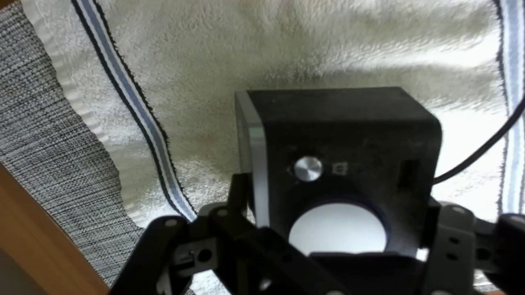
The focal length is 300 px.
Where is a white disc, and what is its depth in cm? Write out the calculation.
Pixel: (338, 228)
Edges: (291, 230), (383, 227)
Size in the image = √((383 − 291)² + (230 − 227)²) = 92 px
Physical size ≈ 3.6 cm
Distance from the camera = focal length × physical size ÷ size in the image = 300 × 3.6 ÷ 92 = 11.7 cm
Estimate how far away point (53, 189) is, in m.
0.26
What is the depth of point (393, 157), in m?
0.11
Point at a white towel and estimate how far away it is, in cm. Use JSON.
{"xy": [199, 49], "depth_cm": 19.1}
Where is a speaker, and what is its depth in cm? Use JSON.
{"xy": [339, 146], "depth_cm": 10.9}
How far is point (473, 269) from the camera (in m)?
0.08
